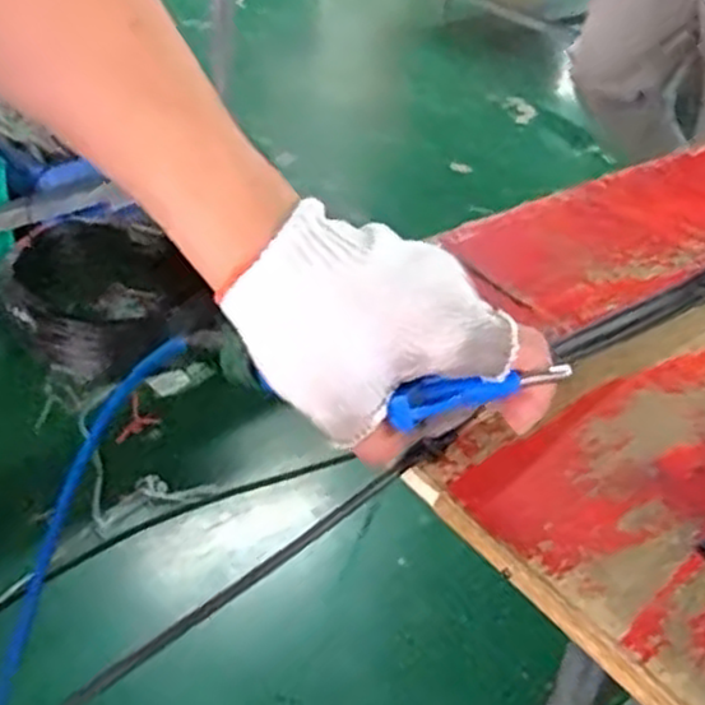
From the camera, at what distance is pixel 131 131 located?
368 millimetres

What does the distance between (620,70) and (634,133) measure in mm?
116

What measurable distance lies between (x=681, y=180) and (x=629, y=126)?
1.016 m

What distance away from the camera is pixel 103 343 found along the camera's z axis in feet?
5.285

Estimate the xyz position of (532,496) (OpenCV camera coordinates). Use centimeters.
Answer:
(8.6, 6.8, 42.1)

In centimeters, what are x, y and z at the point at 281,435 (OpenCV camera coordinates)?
(-12.6, 14.8, 159.3)

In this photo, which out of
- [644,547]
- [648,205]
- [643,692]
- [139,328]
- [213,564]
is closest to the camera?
[643,692]

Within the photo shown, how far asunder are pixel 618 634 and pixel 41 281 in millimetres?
1478

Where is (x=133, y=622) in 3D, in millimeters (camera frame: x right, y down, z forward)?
(-305, 377, 1251)

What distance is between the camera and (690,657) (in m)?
0.353

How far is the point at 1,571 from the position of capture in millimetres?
1384

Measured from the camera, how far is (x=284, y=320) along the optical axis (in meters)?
0.372

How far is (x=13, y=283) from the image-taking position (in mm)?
1621

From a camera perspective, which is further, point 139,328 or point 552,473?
point 139,328

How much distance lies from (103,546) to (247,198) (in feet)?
3.416

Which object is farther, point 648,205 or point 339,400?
point 648,205

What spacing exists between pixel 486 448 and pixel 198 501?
3.351ft

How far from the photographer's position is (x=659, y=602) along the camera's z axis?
37.5cm

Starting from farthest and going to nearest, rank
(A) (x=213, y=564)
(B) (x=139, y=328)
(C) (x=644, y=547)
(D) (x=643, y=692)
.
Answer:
(B) (x=139, y=328)
(A) (x=213, y=564)
(C) (x=644, y=547)
(D) (x=643, y=692)

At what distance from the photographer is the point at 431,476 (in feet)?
1.388

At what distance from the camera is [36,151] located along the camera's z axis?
6.702ft

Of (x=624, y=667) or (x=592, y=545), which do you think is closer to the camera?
(x=624, y=667)

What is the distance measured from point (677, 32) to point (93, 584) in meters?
1.281
